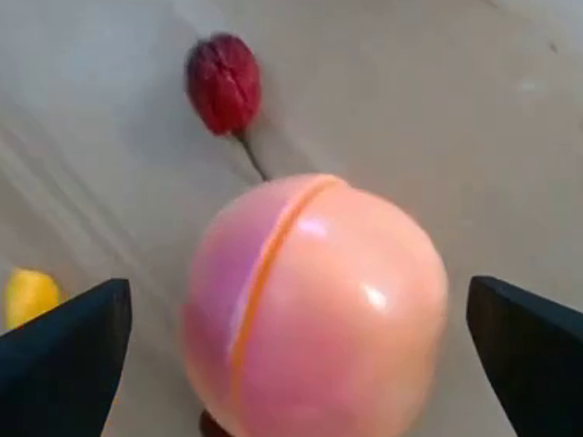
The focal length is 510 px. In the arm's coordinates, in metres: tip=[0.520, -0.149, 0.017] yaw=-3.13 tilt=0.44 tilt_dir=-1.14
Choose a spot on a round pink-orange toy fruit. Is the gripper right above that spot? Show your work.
Round pink-orange toy fruit: at (315, 306)
Spot straight below the gripper: (306, 300)
Offset right in the image ≈ 0.004 m
Offset up in the image ≈ 0.003 m
Image right, in the arm's axes = (cos(yaw), sin(yaw)) = (cos(-3.13), sin(-3.13)) = (-1.000, -0.012)
Image up, in the arm's axes = (-sin(yaw), cos(yaw)) = (0.012, -1.000)
Move = offset right * image right + offset up * image up = 0.004 * (-1.000, -0.012) + 0.003 * (0.012, -1.000) = (-0.004, -0.003) m
Goal = tip + move = (0.520, -0.149) + (-0.004, -0.003) = (0.516, -0.152) m
Length of the move = sqrt((-0.004)^2 + (-0.003)^2) = 0.005 m
Lined up (within 0.02 m)? 0.005 < 0.02, so yes
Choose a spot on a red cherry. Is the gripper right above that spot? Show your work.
Red cherry: at (222, 64)
Spot straight below the gripper: (306, 300)
Offset right in the image ≈ -0.017 m
Offset up in the image ≈ 0.050 m
Image right, in the arm's axes = (cos(yaw), sin(yaw)) = (cos(-3.13), sin(-3.13)) = (-1.000, -0.012)
Image up, in the arm's axes = (-sin(yaw), cos(yaw)) = (0.012, -1.000)
Move = offset right * image right + offset up * image up = -0.017 * (-1.000, -0.012) + 0.050 * (0.012, -1.000) = (0.018, -0.050) m
Goal = tip + move = (0.520, -0.149) + (0.018, -0.050) = (0.538, -0.199) m
Length of the move = sqrt(0.018^2 + (-0.050)^2) = 0.053 m
Lined up (within 0.02 m)? 0.053 >= 0.02, so no
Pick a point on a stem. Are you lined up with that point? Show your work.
Stem: at (242, 139)
Spot straight below the gripper: (306, 300)
Offset right in the image ≈ -0.016 m
Offset up in the image ≈ 0.036 m
Image right, in the arm's axes = (cos(yaw), sin(yaw)) = (cos(-3.13), sin(-3.13)) = (-1.000, -0.012)
Image up, in the arm's axes = (-sin(yaw), cos(yaw)) = (0.012, -1.000)
Move = offset right * image right + offset up * image up = -0.016 * (-1.000, -0.012) + 0.036 * (0.012, -1.000) = (0.016, -0.036) m
Goal = tip + move = (0.520, -0.149) + (0.016, -0.036) = (0.536, -0.185) m
Length of the move = sqrt(0.016^2 + (-0.036)^2) = 0.039 m
Lined up (within 0.02 m)? 0.039 >= 0.02, so no
